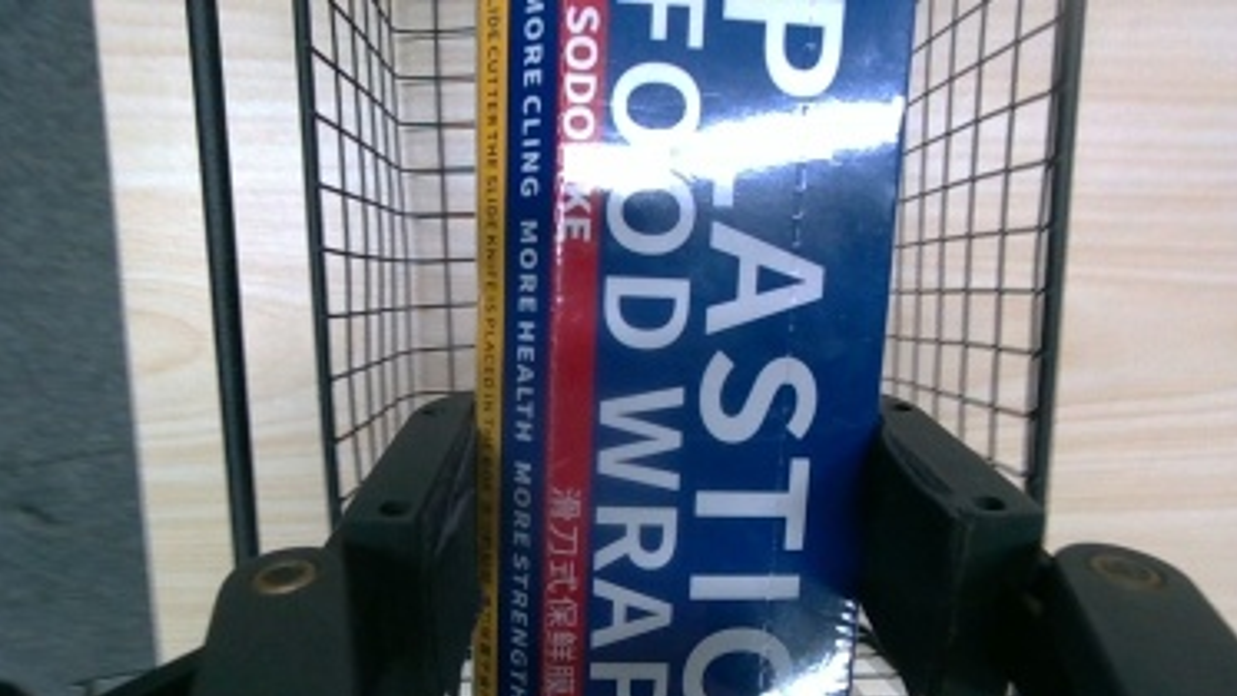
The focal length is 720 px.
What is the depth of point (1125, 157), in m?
0.222
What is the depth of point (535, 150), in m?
0.080
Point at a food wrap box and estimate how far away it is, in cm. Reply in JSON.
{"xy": [691, 120], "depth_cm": 8.0}
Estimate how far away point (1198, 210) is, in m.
0.226
